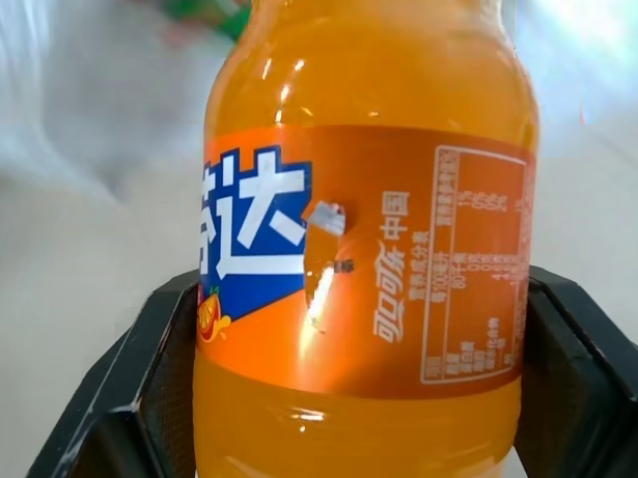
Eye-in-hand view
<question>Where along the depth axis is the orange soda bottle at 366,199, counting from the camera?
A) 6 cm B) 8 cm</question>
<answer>A) 6 cm</answer>
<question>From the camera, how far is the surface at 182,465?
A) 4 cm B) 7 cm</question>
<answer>B) 7 cm</answer>
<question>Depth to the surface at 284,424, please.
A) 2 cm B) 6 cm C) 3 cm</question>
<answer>B) 6 cm</answer>
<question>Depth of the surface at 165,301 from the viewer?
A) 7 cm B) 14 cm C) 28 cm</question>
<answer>A) 7 cm</answer>
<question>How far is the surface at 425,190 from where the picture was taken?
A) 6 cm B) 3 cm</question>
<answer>A) 6 cm</answer>
